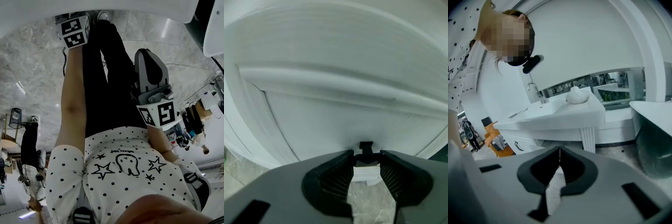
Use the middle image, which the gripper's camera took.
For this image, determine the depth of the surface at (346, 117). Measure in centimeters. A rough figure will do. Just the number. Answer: 9
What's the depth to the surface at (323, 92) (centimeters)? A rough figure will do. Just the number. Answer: 7
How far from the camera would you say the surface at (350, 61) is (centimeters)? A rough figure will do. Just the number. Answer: 5
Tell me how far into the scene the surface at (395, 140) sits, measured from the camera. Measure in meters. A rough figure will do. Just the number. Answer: 0.09
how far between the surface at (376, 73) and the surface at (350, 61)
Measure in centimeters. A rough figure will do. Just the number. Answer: 2
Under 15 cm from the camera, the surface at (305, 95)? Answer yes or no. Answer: yes
